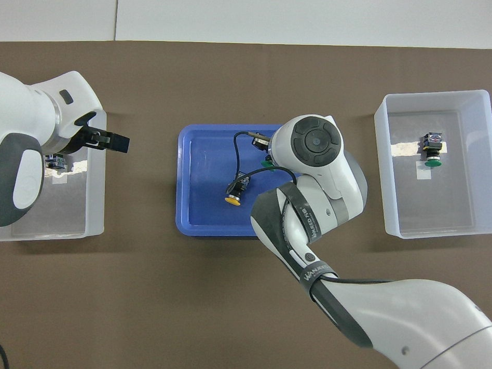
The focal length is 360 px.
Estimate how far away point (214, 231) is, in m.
0.839
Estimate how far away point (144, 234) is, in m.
0.858
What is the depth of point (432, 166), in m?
0.879
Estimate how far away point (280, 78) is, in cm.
92.2
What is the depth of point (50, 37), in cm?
93.5
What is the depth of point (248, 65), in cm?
92.4
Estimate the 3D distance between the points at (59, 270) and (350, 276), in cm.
69.0
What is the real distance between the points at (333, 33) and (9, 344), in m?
1.094
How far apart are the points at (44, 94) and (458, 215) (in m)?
0.886
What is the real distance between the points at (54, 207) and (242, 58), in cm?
59.3
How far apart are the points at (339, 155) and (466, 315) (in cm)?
23.9
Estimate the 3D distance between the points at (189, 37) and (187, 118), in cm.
22.1
